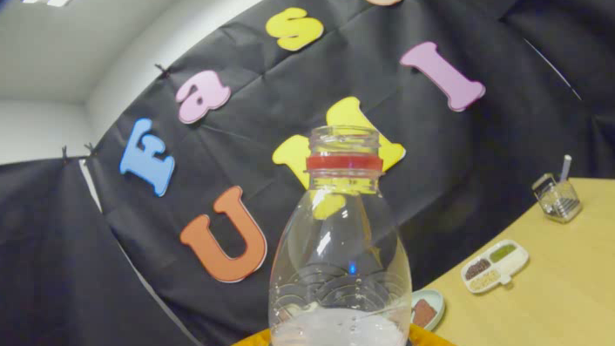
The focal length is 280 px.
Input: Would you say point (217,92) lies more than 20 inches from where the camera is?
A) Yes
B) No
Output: A
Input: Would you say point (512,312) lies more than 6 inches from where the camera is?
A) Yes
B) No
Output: A
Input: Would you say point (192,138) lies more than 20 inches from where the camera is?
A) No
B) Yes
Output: B
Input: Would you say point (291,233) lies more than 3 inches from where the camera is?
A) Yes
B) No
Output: A
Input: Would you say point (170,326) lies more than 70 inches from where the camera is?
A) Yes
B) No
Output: B
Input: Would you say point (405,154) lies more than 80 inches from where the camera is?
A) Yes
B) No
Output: B
